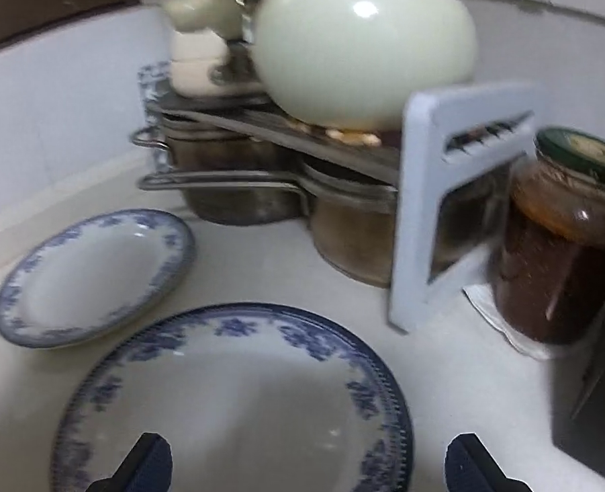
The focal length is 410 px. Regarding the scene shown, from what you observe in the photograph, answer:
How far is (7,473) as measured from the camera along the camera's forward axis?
184 mm

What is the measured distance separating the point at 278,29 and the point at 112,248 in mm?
276

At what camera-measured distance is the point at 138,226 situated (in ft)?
1.34

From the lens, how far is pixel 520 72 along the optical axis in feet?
0.96

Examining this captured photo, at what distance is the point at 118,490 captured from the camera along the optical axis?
7.3 centimetres

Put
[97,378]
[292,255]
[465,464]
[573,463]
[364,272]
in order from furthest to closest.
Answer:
[292,255], [364,272], [97,378], [573,463], [465,464]

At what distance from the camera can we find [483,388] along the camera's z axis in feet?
0.75

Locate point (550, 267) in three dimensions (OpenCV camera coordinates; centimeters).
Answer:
(15.4, 0.7, 22.5)

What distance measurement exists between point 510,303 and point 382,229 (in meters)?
0.10

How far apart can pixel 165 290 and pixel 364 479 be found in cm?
20.5

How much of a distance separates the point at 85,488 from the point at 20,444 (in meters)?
0.07

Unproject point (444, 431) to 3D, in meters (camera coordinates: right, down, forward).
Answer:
(0.081, 0.102, 0.207)

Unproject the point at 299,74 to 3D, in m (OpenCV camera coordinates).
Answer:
(-0.002, -0.100, 0.228)

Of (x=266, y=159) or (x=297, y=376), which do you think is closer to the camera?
(x=297, y=376)

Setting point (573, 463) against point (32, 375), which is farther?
point (32, 375)

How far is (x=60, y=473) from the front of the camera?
0.18 meters

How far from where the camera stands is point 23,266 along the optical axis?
363 mm

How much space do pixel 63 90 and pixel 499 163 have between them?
0.43m

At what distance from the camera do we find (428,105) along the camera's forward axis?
0.18 meters

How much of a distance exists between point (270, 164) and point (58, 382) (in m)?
0.25

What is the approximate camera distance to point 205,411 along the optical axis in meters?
0.23

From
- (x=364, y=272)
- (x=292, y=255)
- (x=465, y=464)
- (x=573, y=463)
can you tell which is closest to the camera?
(x=465, y=464)

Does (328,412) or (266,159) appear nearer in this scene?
(328,412)
